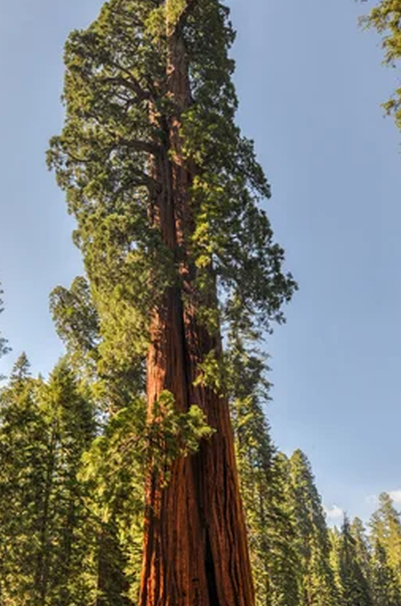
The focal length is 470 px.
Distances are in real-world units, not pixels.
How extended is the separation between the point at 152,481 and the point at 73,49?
1247 centimetres

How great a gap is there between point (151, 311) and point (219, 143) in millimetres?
4684

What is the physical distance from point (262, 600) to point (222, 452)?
15.5m

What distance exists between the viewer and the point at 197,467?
10814mm

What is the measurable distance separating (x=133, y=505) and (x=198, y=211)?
23.7 ft

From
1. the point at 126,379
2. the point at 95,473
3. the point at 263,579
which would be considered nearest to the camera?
the point at 95,473

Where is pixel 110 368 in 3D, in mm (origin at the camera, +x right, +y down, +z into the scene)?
(-2673, 1955, 13516)

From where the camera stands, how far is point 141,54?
50.3ft

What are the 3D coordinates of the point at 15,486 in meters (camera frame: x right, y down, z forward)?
(-7.31, 7.22, 17.52)

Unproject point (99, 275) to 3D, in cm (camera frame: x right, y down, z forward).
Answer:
(-266, -69, 1215)

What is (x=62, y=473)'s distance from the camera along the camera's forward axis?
1964cm

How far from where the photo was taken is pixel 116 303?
11.9 metres

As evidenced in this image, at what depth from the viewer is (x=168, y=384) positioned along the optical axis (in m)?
11.4

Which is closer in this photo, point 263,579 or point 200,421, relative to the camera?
point 200,421

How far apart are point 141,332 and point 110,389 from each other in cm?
267

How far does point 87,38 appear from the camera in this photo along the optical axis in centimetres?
1455

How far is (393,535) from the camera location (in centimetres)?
5176

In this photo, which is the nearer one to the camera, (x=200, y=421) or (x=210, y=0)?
(x=200, y=421)

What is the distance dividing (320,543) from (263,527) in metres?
36.2

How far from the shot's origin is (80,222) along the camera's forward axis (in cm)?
1340

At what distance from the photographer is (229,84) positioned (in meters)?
14.5

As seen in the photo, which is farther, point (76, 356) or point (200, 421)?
point (76, 356)

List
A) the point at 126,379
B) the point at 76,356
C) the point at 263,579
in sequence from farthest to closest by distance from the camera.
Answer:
the point at 263,579
the point at 76,356
the point at 126,379
